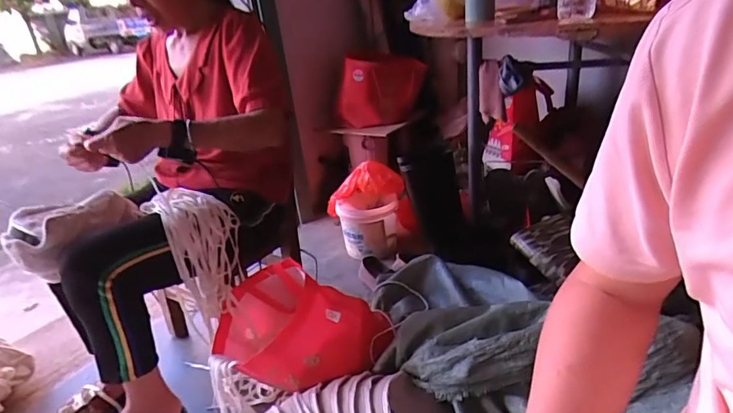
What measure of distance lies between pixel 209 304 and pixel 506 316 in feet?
2.069

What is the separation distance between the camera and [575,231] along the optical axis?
0.393 m

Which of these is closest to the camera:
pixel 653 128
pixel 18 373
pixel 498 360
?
pixel 653 128

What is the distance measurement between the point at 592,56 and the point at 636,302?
1200 mm

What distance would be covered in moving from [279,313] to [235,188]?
11.78 inches

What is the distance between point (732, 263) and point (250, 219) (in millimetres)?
929

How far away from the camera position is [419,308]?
1050mm

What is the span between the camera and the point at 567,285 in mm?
431

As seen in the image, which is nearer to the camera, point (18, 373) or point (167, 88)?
point (167, 88)

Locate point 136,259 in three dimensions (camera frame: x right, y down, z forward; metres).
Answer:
(-0.436, 0.102, 0.890)

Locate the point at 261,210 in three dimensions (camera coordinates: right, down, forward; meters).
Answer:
(-0.241, 0.010, 1.077)

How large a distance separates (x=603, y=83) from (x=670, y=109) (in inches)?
54.52

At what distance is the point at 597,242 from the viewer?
0.362m

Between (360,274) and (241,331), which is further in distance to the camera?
(360,274)

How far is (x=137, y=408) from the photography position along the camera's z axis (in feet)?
3.216

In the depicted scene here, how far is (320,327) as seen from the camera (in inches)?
35.13

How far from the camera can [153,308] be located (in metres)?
1.496

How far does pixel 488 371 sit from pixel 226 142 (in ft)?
2.154

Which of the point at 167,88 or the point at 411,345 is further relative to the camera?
the point at 167,88

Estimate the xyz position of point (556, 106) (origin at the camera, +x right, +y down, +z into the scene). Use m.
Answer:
(0.626, -0.327, 1.533)

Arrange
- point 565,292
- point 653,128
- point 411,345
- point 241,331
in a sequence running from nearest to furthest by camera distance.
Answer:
point 653,128, point 565,292, point 411,345, point 241,331

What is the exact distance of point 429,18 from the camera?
106.5 cm

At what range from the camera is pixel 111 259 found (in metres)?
0.862
